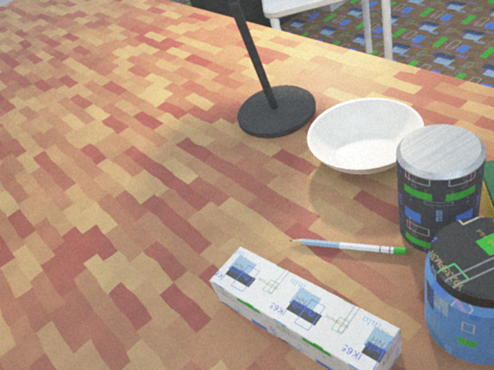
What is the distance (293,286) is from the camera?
437 mm

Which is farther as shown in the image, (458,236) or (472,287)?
(458,236)

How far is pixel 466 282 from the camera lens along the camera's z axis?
0.335m

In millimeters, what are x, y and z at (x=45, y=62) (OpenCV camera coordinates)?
(-457, -280, 1081)

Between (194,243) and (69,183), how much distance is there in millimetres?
264

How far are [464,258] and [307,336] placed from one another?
0.458 feet

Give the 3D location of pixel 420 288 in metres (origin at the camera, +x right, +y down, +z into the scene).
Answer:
(0.163, 0.097, 0.447)

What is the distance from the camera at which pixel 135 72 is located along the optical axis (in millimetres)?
930

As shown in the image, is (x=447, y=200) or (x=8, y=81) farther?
(x=8, y=81)

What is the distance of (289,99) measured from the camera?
69.8 centimetres

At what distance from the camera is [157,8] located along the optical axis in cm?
115.4

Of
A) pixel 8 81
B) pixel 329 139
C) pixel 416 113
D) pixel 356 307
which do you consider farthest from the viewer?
pixel 8 81

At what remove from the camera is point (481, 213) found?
491 mm

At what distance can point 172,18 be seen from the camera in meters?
1.083

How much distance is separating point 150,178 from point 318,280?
0.986 ft

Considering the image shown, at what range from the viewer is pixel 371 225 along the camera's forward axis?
51.5 centimetres

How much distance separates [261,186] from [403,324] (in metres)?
0.248
